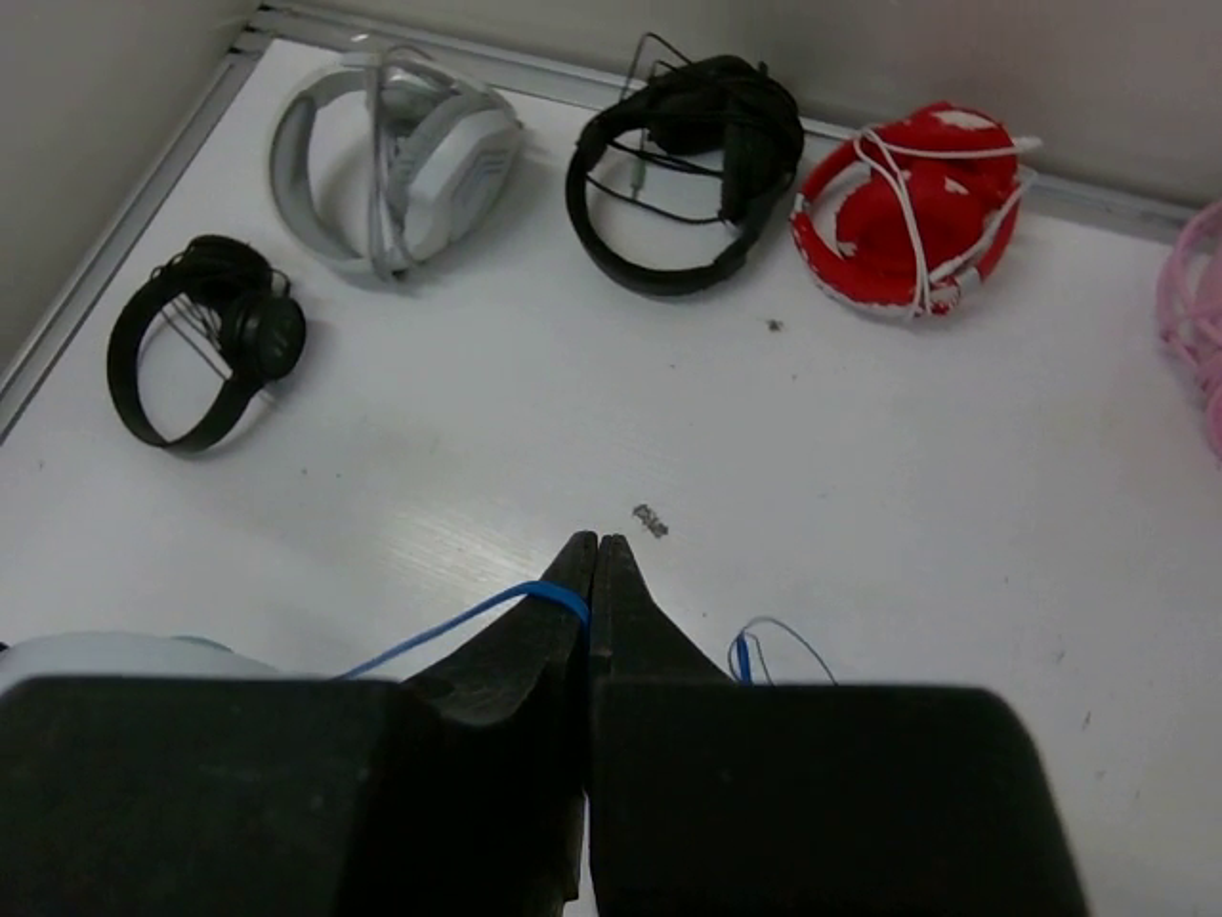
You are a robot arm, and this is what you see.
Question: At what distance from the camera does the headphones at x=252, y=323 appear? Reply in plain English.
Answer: In camera coordinates, the headphones at x=252, y=323 has a depth of 54.7 centimeters.

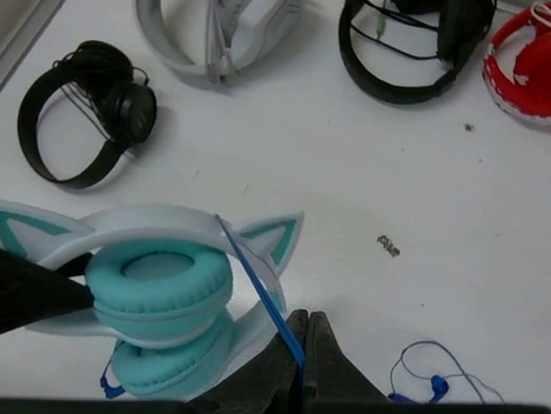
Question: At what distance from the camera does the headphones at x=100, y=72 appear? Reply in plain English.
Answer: In camera coordinates, the headphones at x=100, y=72 has a depth of 52.0 centimeters.

